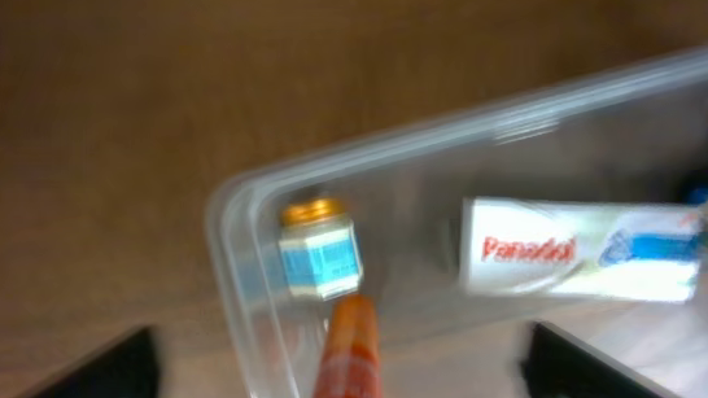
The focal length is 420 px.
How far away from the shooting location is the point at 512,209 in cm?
22.7

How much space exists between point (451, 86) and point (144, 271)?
22.8 cm

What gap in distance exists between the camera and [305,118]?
26.2 centimetres

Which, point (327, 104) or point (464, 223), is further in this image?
point (327, 104)

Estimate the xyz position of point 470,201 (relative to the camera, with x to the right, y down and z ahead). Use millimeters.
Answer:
(64, 1, 232)

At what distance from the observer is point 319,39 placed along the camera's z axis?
26.0 cm

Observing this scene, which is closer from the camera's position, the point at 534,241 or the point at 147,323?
the point at 534,241

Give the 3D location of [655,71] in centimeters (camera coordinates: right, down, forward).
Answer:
(18.0, -7.6, 25.1)

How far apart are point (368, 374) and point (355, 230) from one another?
0.361 feet

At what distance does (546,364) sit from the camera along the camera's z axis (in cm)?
8.7

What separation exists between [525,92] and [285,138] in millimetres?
149

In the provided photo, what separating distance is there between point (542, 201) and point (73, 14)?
0.321 metres

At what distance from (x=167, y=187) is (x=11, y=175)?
0.108 m

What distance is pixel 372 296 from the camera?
0.263 meters

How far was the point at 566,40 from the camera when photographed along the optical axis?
0.829 ft

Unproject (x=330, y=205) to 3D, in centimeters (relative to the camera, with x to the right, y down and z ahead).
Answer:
(-1.3, 0.3, 22.3)

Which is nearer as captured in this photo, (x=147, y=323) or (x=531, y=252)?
(x=531, y=252)

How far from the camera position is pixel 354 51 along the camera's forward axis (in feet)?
0.851

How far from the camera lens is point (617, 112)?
0.830ft

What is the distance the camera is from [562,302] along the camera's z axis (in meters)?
0.258

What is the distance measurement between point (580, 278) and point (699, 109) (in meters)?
0.130
